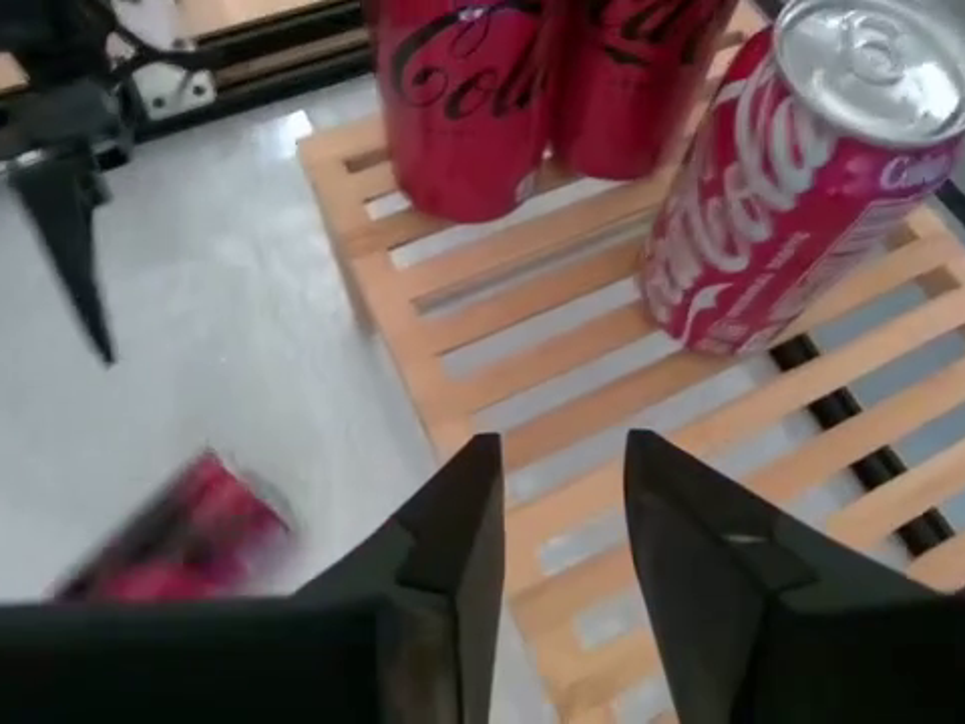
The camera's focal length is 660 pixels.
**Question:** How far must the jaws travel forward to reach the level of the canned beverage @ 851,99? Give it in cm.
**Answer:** 7.1

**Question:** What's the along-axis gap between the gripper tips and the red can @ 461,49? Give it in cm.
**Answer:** 11.7

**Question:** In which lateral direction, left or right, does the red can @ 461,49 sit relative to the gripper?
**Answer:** left

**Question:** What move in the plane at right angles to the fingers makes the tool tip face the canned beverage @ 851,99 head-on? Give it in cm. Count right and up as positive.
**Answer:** (+7.3, +6.0)

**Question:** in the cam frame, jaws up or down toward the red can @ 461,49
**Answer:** up

